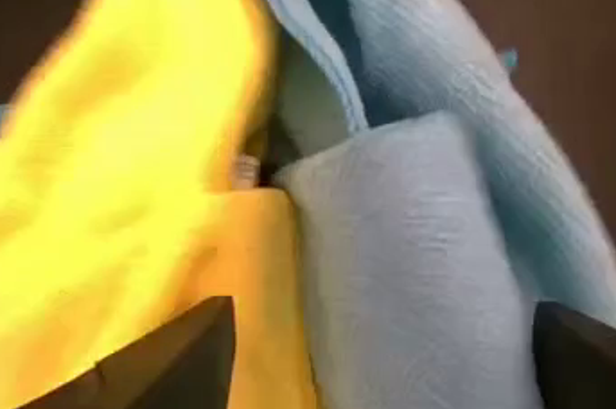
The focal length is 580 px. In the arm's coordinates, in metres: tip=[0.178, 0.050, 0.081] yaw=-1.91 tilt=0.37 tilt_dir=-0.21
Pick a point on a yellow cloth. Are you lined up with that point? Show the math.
Yellow cloth: at (90, 228)
Spot straight below the gripper: (388, 318)
Error right in the image ≈ -0.061 m
Error up in the image ≈ 0.017 m
Image right, in the arm's axes = (cos(yaw), sin(yaw)) = (cos(-1.91), sin(-1.91)) = (-0.333, -0.943)
Image up, in the arm's axes = (-sin(yaw), cos(yaw)) = (0.943, -0.333)
Move = error right × image right + error up × image up = -0.061 × (-0.333, -0.943) + 0.017 × (0.943, -0.333) = (0.036, 0.052) m
Goal = tip + move = (0.178, 0.050) + (0.036, 0.052) = (0.214, 0.102) m
Length of the move = √(0.036² + 0.052²) = 0.063 m
Lined up (within 0.02 m)? 0.063 ≥ 0.02, so no
